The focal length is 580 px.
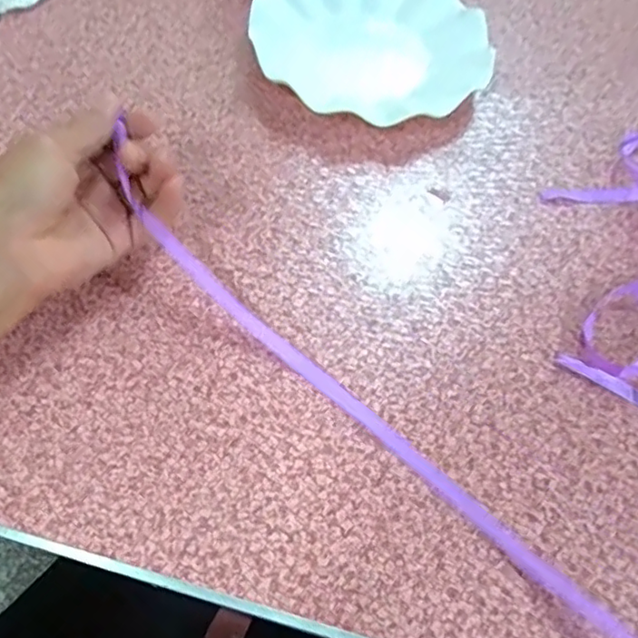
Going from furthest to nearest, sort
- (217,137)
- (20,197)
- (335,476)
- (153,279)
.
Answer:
(217,137)
(153,279)
(335,476)
(20,197)

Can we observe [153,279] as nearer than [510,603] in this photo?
No

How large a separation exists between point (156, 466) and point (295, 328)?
11.6 cm

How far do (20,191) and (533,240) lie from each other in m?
0.324

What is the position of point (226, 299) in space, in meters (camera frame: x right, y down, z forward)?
(-0.058, -0.012, 0.362)

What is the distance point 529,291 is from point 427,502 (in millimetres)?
161

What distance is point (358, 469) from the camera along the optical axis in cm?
31.7

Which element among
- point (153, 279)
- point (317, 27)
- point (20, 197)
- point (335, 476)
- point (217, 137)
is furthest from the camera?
point (317, 27)

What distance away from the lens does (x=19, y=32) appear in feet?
1.494

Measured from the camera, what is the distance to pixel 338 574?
0.286 meters

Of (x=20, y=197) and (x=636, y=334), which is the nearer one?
(x=20, y=197)

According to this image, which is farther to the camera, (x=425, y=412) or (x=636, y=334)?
(x=636, y=334)

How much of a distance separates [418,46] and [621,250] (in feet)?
0.718

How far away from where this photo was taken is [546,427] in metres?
0.345

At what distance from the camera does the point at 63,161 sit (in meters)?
0.301

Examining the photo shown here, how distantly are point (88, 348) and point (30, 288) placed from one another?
0.056 m

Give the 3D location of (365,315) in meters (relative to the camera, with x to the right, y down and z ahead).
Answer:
(0.029, -0.002, 0.370)

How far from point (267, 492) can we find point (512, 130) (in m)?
0.338

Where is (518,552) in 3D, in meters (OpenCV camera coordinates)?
(0.104, 0.122, 0.305)

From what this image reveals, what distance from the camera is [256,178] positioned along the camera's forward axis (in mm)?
413

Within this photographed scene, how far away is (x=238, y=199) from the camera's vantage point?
15.82 inches

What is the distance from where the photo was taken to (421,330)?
369 mm

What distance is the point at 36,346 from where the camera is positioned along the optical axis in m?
0.329
